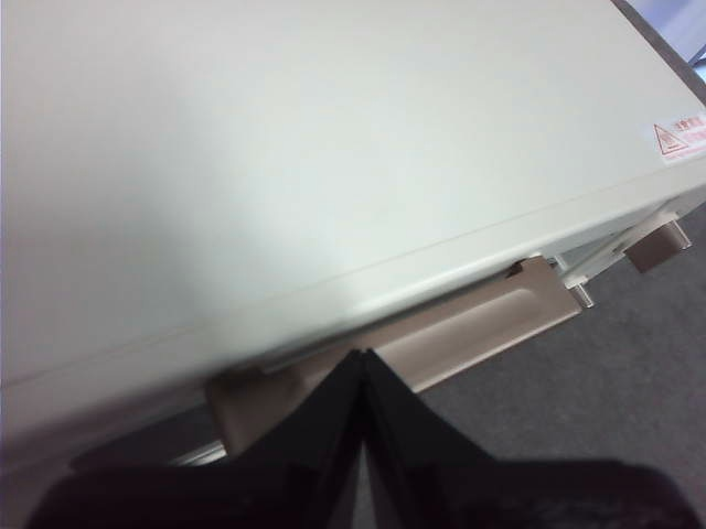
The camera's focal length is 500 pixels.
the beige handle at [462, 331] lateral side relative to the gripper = right
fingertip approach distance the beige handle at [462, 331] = 5.2 centimetres
